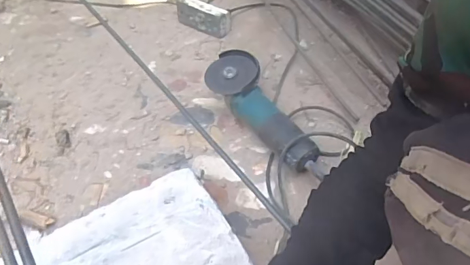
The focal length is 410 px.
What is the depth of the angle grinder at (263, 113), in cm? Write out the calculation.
Opposite edges: (216, 59), (323, 175)
Real size: about 28.9 cm
Apparent size = sqrt((323 - 216)^2 + (175 - 59)^2) = 158 px
Depth = focal length * real size / apparent size = 410 * 28.9 / 158 = 75.0 cm
